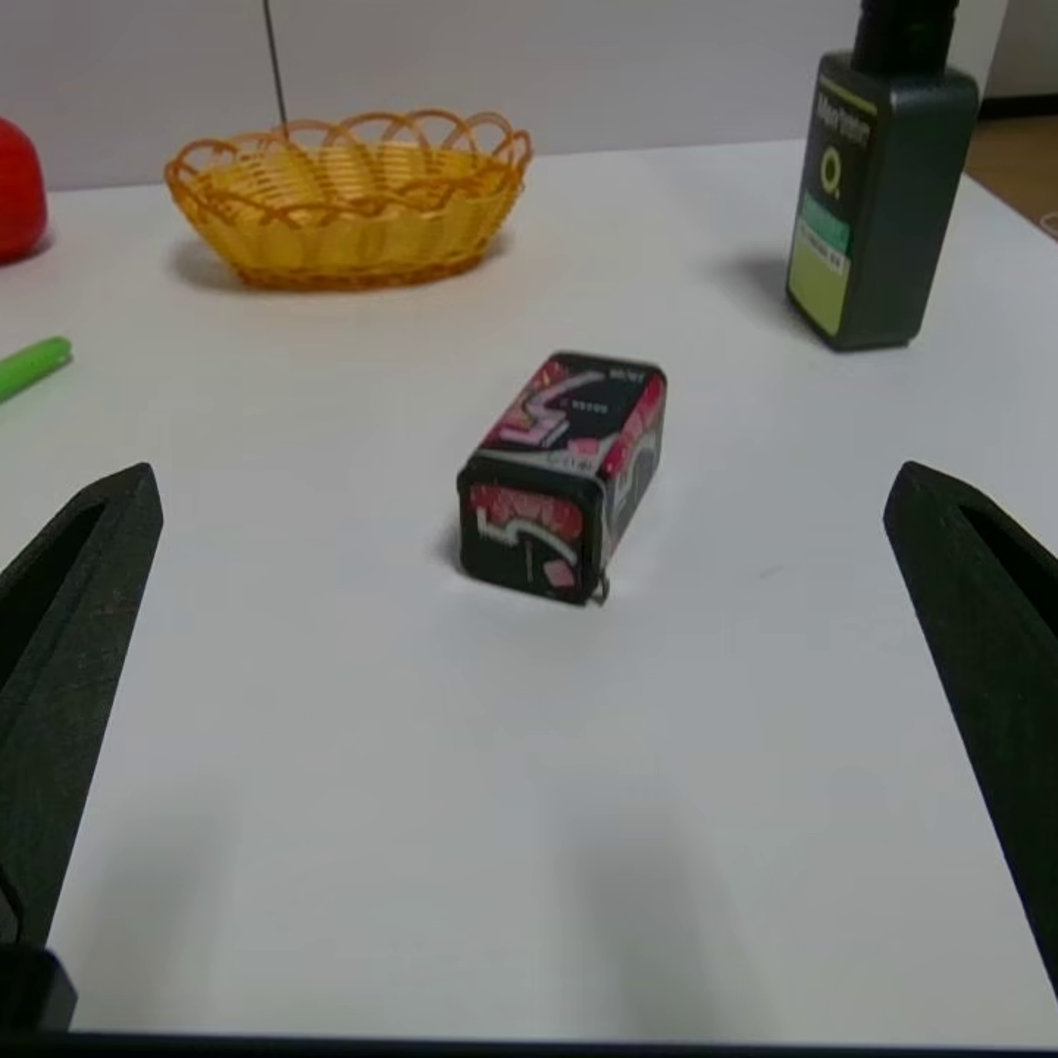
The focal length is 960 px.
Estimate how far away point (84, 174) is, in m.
0.623
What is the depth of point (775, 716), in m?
0.247
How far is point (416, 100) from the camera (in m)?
0.590
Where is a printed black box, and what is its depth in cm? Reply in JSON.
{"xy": [566, 475], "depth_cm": 25.9}
